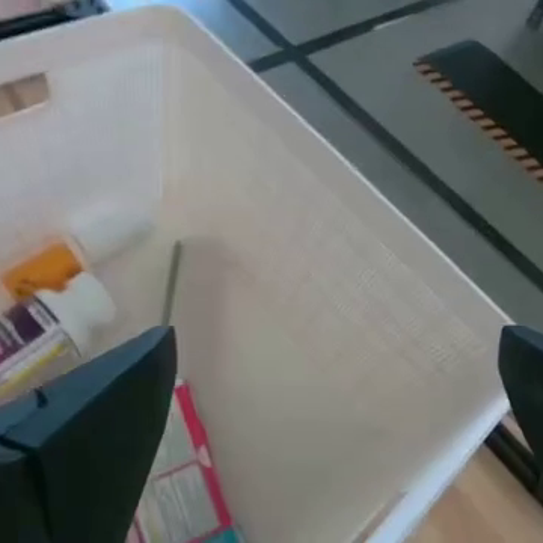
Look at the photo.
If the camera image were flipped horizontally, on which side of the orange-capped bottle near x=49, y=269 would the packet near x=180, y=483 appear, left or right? left
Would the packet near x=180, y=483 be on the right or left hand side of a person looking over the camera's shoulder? left
